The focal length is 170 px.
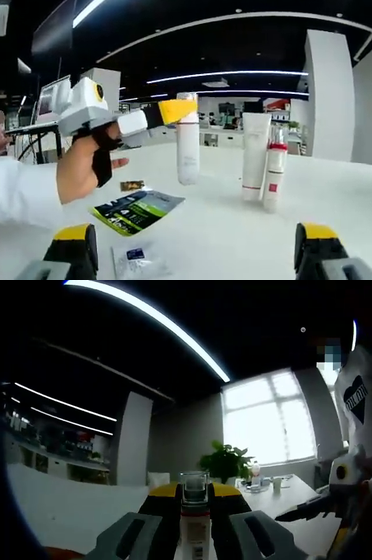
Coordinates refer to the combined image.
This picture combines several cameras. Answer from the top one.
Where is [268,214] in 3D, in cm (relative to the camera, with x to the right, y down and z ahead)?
(15.6, 13.9, 27.8)

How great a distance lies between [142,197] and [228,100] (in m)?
5.027

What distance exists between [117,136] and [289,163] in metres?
0.756

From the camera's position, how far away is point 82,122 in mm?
181

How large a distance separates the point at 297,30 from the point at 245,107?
2.972 m

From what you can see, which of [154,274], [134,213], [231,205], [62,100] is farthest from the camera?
[231,205]

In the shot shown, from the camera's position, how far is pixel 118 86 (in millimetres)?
4724

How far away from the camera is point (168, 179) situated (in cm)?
48.1

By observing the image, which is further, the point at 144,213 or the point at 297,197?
the point at 297,197

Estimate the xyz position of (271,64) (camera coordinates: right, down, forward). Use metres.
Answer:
(2.124, -1.952, 3.711)

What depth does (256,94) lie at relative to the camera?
477.6cm

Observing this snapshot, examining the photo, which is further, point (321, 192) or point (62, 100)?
point (321, 192)

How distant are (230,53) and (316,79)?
2.170m

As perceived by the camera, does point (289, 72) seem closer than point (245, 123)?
No

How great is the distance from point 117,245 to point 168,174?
347 millimetres

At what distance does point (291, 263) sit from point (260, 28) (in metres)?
3.319

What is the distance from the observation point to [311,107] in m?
2.263

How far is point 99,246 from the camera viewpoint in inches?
7.31

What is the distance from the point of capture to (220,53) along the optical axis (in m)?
3.701

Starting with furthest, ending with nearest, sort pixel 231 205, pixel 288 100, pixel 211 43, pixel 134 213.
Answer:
1. pixel 288 100
2. pixel 211 43
3. pixel 231 205
4. pixel 134 213

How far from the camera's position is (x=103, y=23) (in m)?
2.408

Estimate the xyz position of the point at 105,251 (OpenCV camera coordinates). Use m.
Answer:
(-0.110, 0.145, 0.177)

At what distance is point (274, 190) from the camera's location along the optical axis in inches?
10.81
